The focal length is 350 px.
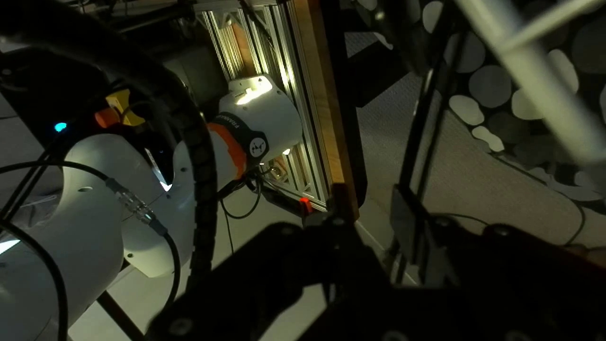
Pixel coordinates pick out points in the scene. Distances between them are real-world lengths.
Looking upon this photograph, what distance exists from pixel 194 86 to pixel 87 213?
38.6 cm

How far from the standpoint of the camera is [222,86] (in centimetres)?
82.2

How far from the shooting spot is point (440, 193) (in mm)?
1607

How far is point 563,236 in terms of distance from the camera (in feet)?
4.26

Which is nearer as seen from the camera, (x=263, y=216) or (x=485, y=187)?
(x=485, y=187)

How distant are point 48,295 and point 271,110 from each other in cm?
44.0

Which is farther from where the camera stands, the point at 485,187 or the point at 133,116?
the point at 485,187

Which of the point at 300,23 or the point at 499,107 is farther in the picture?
the point at 300,23

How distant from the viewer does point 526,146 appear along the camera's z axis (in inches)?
18.50

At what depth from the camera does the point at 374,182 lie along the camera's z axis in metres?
1.88

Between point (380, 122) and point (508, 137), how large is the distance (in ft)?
3.75

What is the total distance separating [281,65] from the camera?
25.91 inches

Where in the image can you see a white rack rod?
(535,70)

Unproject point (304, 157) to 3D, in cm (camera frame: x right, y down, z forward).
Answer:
(-0.3, -3.4, 77.9)

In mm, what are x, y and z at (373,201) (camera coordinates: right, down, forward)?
(388, 171, 1982)

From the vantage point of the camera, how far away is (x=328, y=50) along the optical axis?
0.64m

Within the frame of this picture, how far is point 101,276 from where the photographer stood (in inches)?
18.56

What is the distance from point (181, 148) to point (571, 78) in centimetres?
55.8
